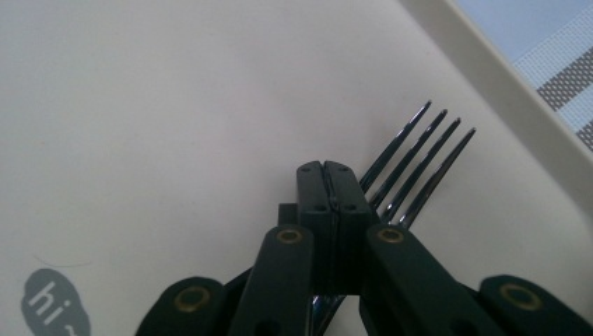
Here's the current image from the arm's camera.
Question: Locate a fork and estimate the distance from the camera (cm). Answer in JSON.
Answer: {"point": [418, 171], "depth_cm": 11.9}

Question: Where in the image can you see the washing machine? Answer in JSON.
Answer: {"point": null}

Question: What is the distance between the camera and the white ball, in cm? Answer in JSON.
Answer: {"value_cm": null}

